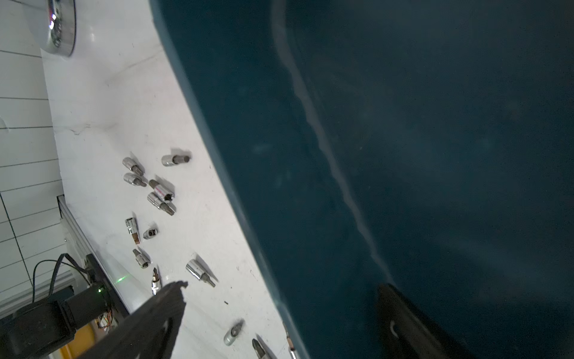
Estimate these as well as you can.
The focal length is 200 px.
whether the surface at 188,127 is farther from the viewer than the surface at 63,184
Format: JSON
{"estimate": false}
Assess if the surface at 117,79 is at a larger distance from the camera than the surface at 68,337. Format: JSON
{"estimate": false}
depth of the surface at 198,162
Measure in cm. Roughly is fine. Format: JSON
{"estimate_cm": 18}
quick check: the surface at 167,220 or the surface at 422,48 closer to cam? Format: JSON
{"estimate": "surface at 422,48"}
